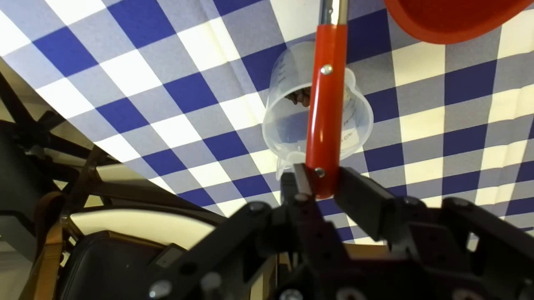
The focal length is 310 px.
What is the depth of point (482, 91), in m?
0.31
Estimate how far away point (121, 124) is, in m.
0.36
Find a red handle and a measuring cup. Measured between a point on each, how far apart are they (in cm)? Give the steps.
Red handle: at (323, 146), depth ≈ 15.7 cm
Measuring cup: at (282, 117), depth ≈ 34.0 cm
Gap in the image plane ≈ 3.6 cm
Depth gap = 34.0 - 15.7 = 18.3 cm
Total distance = √(gap in the image plane² + depth gap²) = √(3.6² + 18.3²) = 18.7 cm
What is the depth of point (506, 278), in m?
0.10
